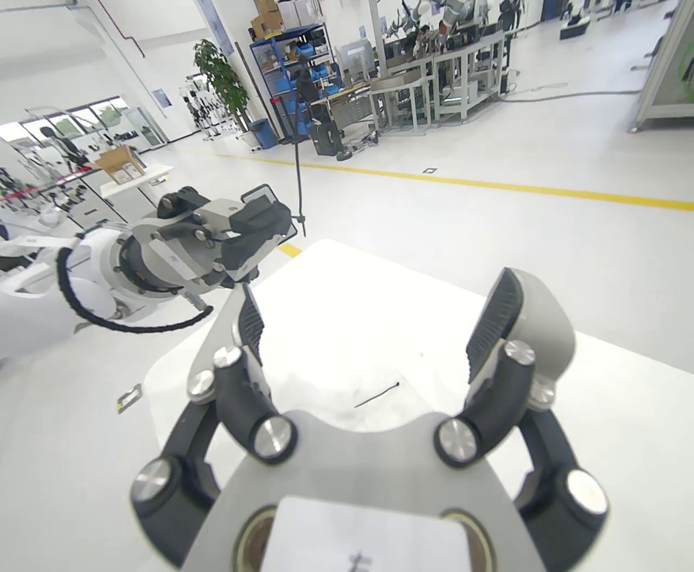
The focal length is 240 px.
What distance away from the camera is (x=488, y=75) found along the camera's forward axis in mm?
3350

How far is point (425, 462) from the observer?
2.12 inches

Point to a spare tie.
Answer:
(377,394)

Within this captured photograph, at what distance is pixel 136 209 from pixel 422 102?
3.87 meters

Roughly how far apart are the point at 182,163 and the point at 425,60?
507.1 centimetres

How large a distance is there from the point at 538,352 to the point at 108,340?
2.90m

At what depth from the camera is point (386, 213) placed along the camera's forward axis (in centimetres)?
219.3

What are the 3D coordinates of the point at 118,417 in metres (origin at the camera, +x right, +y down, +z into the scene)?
(-1.475, 0.886, 1.425)

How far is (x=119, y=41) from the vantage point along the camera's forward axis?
4.31 metres

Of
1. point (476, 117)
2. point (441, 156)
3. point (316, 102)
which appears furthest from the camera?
point (316, 102)

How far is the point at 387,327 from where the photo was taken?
514mm

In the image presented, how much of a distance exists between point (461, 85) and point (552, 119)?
1.24 meters

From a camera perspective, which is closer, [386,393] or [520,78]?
[386,393]

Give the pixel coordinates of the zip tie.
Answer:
(299, 183)

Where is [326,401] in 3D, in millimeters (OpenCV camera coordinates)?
(-74, 237, 428)

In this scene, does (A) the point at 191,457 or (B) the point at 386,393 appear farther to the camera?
(B) the point at 386,393

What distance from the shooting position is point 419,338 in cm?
48.0

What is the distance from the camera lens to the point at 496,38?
2.97m

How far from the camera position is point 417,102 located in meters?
3.67
